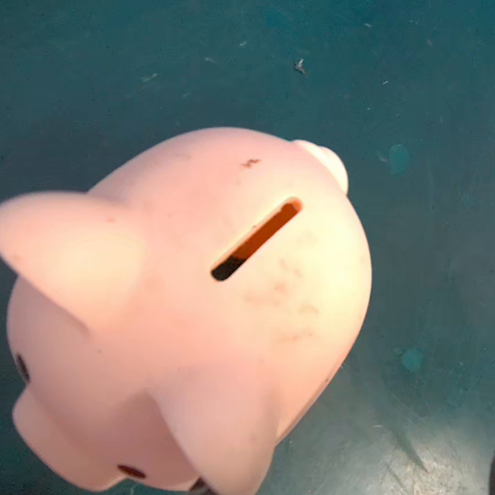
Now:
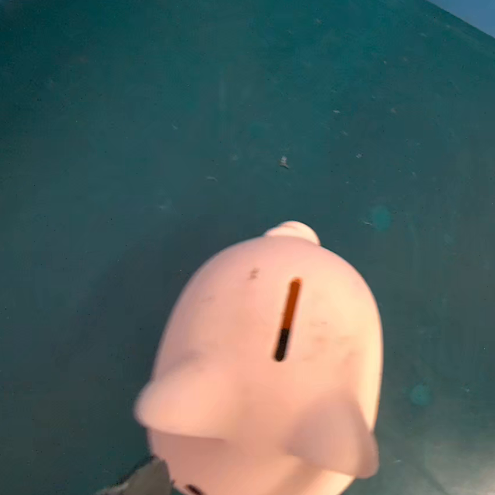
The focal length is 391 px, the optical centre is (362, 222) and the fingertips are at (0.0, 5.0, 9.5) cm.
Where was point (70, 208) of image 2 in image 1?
[29, 51]
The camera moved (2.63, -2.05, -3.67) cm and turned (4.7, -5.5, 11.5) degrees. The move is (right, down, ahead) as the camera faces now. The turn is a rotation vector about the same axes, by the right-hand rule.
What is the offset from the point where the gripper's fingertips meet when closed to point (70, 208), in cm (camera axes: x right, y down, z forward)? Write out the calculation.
Match in image 1: (29, 51)
Lens distortion: small, but non-square pixels can throw off triangulation
Depth by eye ~ 23.3 cm
Right of the camera = (x - centre x) * depth / focal length = (70 - 362) * 23.3 / 391 = -17.4 cm
Down from the camera = (y - centre y) * depth / focal length = (208 - 222) * 23.3 / 391 = -0.8 cm
From the fingertips = (right, down, depth) - fingertips = (-17.4, -0.8, 23.3) - (0.0, 5.0, 9.5) = (-17.4, -5.8, 13.8) cm
Between the fingers? no
